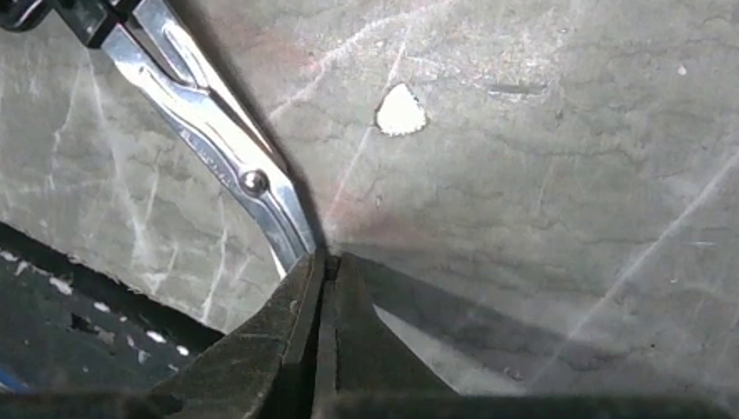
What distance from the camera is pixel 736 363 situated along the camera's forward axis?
116 mm

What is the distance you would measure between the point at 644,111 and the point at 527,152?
0.02 m

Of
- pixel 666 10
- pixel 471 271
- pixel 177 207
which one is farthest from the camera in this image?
pixel 177 207

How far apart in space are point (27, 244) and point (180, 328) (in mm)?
66

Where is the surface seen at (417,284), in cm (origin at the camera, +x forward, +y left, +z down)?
(14.4, -0.9, 1.5)

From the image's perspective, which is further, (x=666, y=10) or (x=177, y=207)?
(x=177, y=207)

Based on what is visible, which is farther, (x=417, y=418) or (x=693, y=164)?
(x=693, y=164)

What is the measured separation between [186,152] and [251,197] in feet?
0.07

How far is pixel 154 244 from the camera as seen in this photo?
0.614ft

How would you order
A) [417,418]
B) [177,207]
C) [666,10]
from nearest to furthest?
1. [417,418]
2. [666,10]
3. [177,207]

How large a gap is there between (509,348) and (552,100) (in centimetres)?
5.0

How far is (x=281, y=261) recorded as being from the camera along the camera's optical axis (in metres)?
0.16

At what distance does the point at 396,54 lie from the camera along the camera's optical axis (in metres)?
0.12

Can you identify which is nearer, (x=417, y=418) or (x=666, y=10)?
(x=417, y=418)

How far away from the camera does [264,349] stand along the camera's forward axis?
9.2cm

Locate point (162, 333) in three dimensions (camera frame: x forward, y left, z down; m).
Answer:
(0.201, 0.057, 0.034)

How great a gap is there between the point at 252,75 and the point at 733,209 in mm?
90

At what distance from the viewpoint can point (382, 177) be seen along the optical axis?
138 millimetres

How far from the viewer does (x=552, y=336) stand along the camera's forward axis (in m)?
0.13

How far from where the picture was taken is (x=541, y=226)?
0.407ft

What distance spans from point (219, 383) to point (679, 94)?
7.4cm

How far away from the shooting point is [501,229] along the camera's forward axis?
129mm

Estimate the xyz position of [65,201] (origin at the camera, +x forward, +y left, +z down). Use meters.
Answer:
(0.202, 0.086, -0.002)
